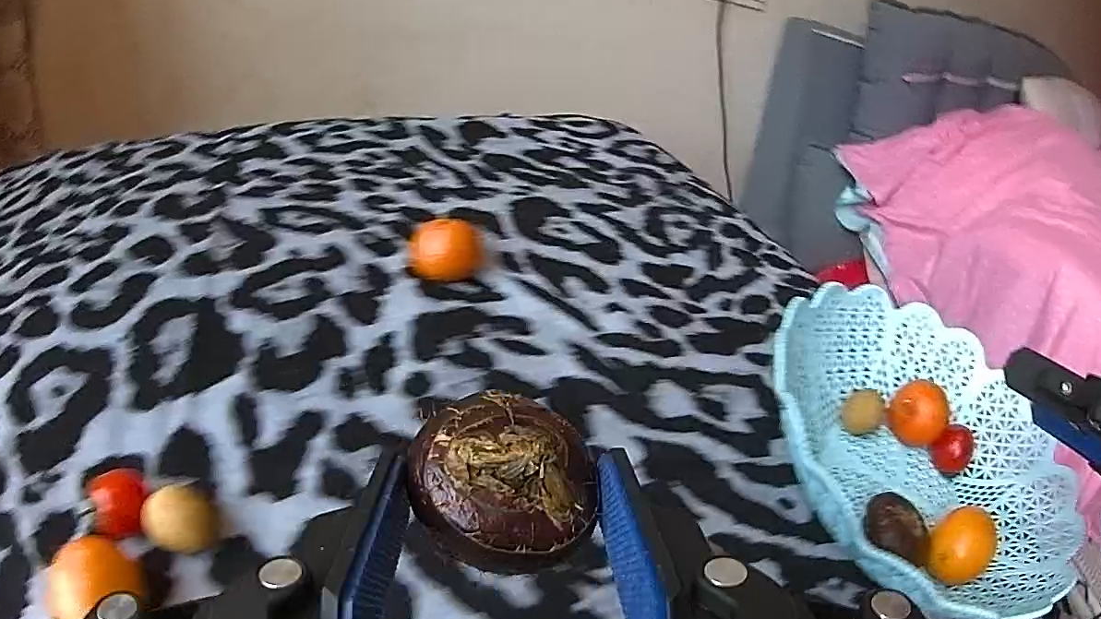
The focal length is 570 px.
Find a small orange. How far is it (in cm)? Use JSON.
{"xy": [448, 249], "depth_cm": 31.1}
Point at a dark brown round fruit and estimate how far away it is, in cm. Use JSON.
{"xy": [501, 493], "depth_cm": 10.7}
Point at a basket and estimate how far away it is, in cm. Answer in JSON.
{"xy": [812, 375], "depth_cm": 27.8}
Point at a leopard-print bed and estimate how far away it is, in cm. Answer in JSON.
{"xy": [231, 356], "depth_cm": 26.0}
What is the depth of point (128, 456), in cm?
20.8
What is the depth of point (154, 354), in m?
0.25
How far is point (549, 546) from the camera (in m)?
0.11
